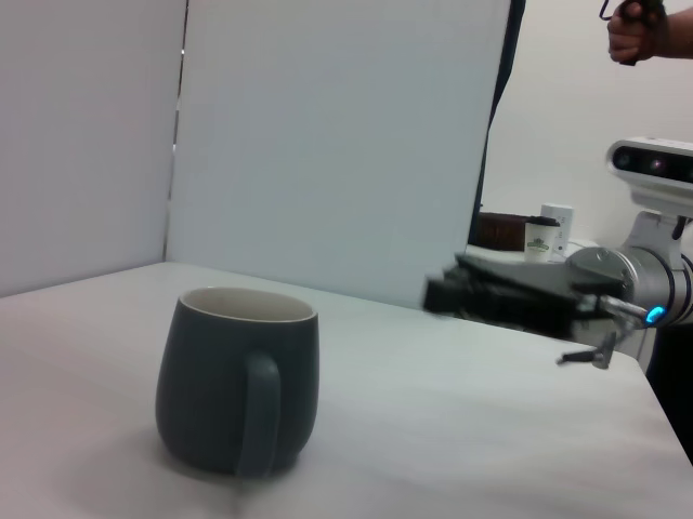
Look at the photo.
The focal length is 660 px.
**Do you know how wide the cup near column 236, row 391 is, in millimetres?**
approx. 99 mm

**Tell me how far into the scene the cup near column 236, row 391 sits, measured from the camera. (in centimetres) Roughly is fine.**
approx. 38 cm

